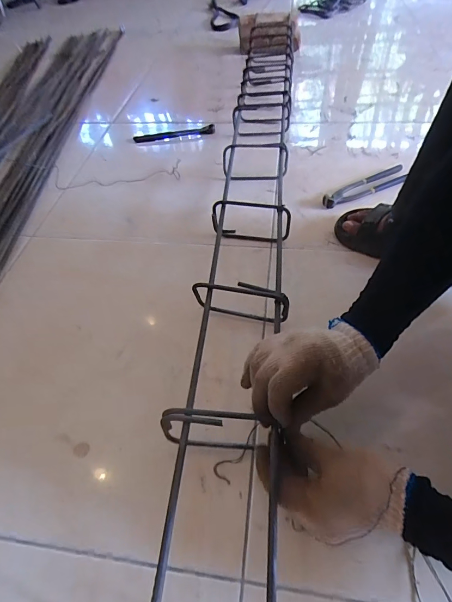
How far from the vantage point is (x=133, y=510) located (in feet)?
1.326

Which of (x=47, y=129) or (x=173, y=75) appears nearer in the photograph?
(x=47, y=129)

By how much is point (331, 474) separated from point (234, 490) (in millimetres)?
125

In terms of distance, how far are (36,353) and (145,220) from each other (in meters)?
0.333

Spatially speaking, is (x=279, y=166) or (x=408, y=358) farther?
(x=279, y=166)

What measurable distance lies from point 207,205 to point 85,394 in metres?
0.461

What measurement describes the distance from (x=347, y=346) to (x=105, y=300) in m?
0.427

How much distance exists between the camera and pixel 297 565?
36.5 cm

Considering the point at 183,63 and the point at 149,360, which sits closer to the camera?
the point at 149,360

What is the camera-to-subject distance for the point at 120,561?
374 millimetres

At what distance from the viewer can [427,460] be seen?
1.379 feet

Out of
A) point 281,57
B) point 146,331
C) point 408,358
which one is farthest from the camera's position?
point 281,57

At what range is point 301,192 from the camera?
758 mm

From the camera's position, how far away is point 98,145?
0.936 meters

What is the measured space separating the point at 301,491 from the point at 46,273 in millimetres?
574

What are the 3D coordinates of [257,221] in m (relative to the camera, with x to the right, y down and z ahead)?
(0.063, -0.158, 0.686)

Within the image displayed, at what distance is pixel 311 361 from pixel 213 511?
21.7 cm

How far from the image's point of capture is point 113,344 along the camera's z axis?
56.0 cm

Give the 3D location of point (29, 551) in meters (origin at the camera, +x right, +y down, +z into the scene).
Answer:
(-0.221, 0.280, 0.386)

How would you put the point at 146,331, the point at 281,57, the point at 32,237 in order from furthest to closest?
the point at 281,57 > the point at 32,237 > the point at 146,331

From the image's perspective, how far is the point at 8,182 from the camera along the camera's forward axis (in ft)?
2.683

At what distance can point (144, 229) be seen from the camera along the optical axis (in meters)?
0.707

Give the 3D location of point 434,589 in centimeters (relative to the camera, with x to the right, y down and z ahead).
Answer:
(20.9, 29.0, 34.6)
